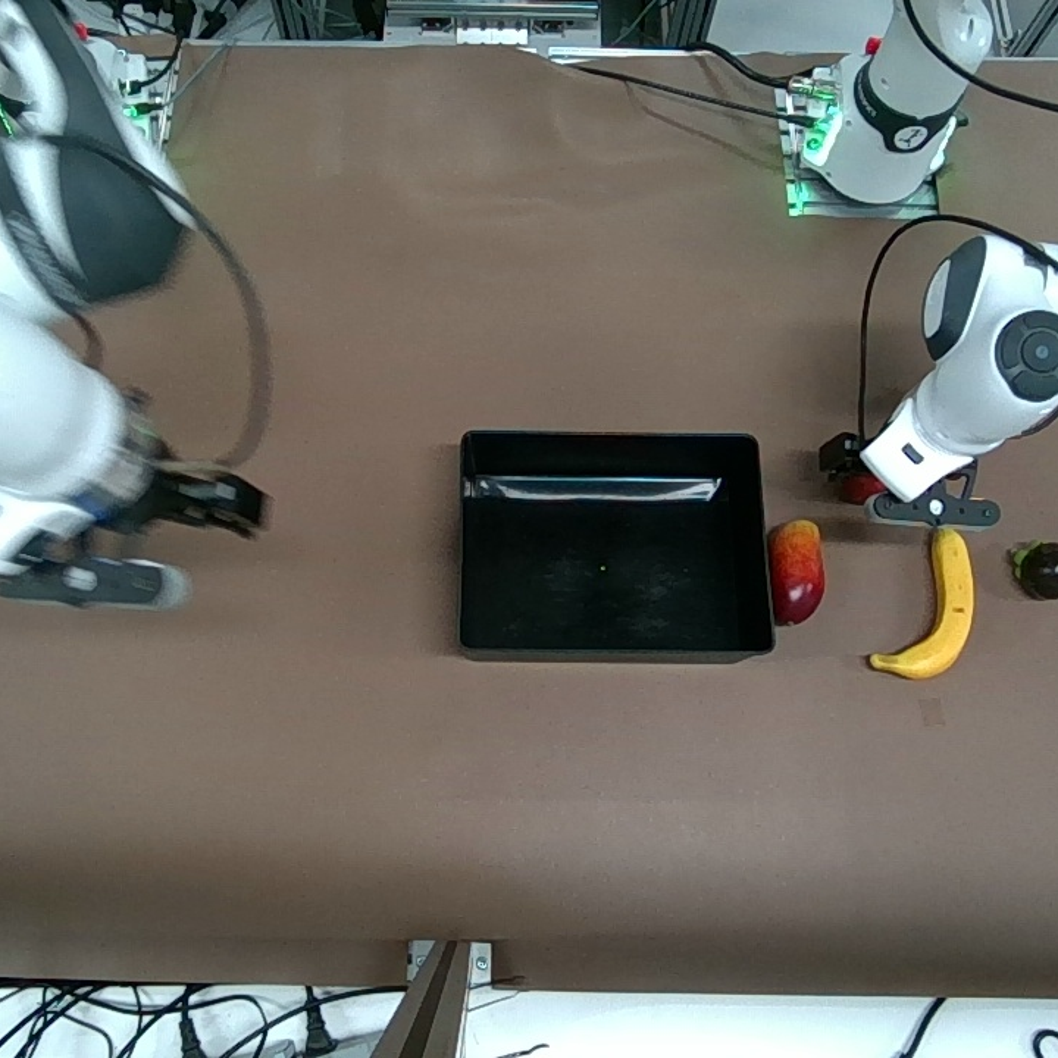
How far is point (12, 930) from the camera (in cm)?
96.9
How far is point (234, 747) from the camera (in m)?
1.03
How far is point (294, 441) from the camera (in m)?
1.15
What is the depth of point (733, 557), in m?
1.09
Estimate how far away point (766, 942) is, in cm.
97.0
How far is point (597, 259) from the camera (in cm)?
122.7
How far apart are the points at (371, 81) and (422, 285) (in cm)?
32.1
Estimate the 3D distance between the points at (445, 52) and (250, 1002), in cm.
120.5
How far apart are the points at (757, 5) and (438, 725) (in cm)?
200.8
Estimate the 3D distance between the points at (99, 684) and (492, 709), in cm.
43.3
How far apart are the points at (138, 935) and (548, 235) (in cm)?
93.8
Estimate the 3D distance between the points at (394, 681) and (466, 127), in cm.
74.4
